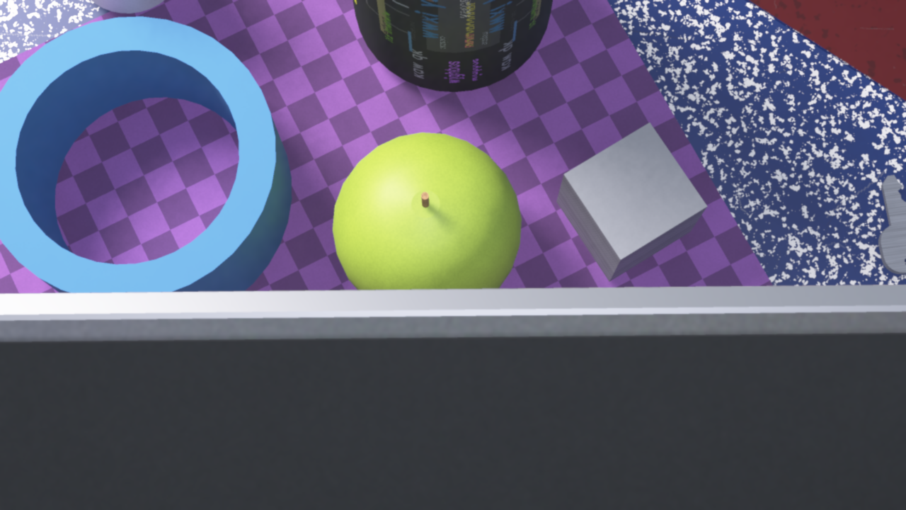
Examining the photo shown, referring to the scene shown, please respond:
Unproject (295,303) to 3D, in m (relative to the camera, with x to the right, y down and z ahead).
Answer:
(-0.036, 0.011, 0.320)

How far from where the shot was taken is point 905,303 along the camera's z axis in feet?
1.046

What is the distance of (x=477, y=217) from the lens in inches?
17.99

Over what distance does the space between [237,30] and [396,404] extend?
23.6 centimetres

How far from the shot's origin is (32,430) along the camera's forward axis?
35.1 cm

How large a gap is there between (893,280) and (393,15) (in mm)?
208

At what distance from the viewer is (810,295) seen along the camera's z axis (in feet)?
1.051

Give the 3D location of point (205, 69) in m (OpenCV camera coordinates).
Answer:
(-0.085, -0.064, 0.478)

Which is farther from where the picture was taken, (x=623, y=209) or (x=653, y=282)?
(x=653, y=282)

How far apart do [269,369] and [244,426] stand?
0.025 metres

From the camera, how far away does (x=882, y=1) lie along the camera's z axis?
1265mm

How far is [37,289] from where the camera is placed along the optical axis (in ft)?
1.672

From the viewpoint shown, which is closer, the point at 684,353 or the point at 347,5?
the point at 684,353

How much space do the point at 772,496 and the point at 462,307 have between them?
0.116 meters

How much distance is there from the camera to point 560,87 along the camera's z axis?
527 millimetres

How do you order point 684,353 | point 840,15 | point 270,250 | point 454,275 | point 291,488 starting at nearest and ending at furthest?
point 684,353, point 291,488, point 454,275, point 270,250, point 840,15

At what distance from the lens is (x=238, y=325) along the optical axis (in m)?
0.320
